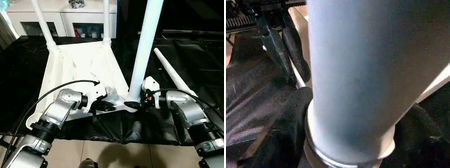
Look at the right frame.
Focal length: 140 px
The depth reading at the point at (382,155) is 3.1 inches.
